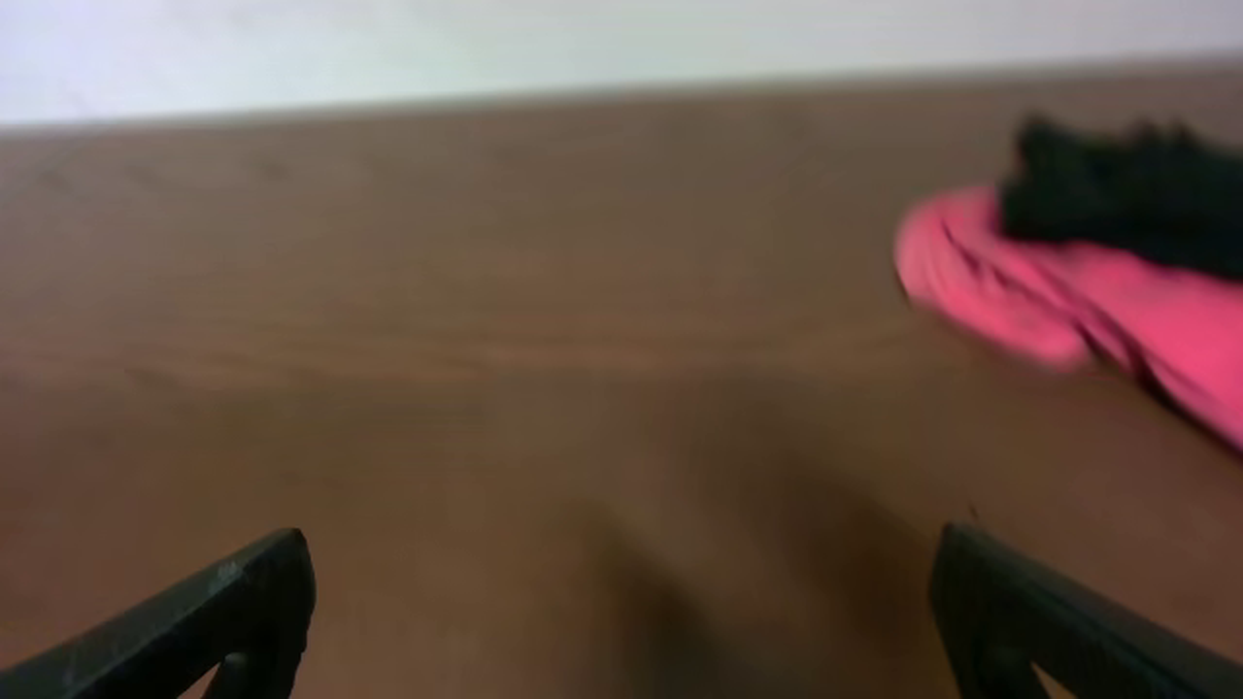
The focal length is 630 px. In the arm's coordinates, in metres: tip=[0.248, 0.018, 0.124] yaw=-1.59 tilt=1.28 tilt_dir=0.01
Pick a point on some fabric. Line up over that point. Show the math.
Fabric: at (1063, 301)
Where the gripper would land: below the image
Error right in the image ≈ 0.198 m
Error up in the image ≈ 0.188 m
Image right, in the arm's axes = (cos(yaw), sin(yaw)) = (cos(-1.59), sin(-1.59)) = (-0.019, -1.000)
Image up, in the arm's axes = (-sin(yaw), cos(yaw)) = (1.000, -0.019)
Move = error right × image right + error up × image up = 0.198 × (-0.019, -1.000) + 0.188 × (1.000, -0.019) = (0.184, -0.202) m
New position = tip + move = (0.248, 0.018) + (0.184, -0.202) = (0.432, -0.184) m
Length of the move = √(0.184² + (-0.202)²) = 0.273 m
Lined up to begin with (within 0.02 m)? 0.273 ≥ 0.02, so no
